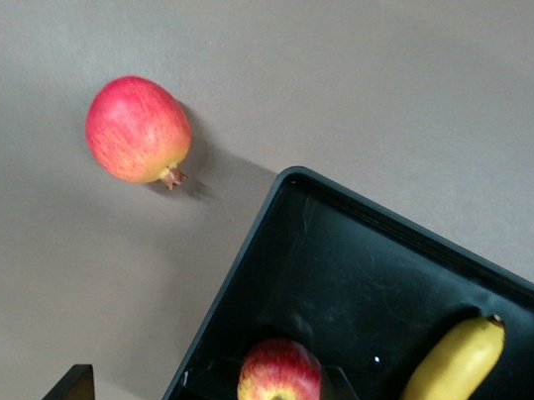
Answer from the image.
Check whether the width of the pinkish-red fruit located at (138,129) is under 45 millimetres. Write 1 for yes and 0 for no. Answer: 0
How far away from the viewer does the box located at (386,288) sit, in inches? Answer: approximately 13.2 inches
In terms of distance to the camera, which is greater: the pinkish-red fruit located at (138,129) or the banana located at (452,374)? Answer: the banana
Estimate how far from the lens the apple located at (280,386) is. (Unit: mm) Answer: approximately 291 millimetres
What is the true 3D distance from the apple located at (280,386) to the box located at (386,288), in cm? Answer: approximately 12.9 centimetres
